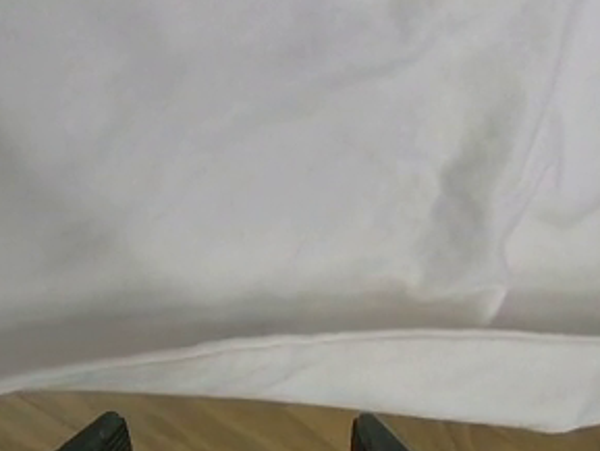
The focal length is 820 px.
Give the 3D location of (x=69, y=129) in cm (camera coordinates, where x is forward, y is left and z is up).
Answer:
(19.7, 5.5, 2.2)

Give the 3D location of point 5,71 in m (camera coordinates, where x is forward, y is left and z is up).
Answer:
(0.184, 0.066, 0.034)

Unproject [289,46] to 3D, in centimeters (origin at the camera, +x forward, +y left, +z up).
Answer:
(21.7, 0.3, 4.5)

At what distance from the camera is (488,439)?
0.354 m

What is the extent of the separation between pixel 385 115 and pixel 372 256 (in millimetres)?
47

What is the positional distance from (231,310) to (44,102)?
8.6 centimetres

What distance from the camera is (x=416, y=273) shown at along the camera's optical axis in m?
0.278

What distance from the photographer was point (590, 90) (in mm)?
283

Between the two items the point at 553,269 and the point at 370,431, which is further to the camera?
the point at 553,269

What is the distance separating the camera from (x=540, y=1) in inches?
9.99

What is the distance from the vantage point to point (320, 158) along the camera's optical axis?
23.8 centimetres

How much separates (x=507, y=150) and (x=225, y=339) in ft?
0.365

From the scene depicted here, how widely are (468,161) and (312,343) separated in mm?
77

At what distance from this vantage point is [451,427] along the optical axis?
33.5cm

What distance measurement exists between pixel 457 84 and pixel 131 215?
10.5 cm

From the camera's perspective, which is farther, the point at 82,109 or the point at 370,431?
the point at 82,109

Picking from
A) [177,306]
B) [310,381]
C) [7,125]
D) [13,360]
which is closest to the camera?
[7,125]

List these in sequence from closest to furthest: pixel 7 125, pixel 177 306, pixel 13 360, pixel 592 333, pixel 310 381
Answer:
pixel 7 125, pixel 13 360, pixel 177 306, pixel 310 381, pixel 592 333

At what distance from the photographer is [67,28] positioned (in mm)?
187

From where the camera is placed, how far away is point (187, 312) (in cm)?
23.7

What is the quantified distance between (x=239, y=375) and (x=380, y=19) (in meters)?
0.114

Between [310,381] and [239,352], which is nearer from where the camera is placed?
[239,352]

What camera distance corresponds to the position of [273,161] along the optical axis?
0.755 feet
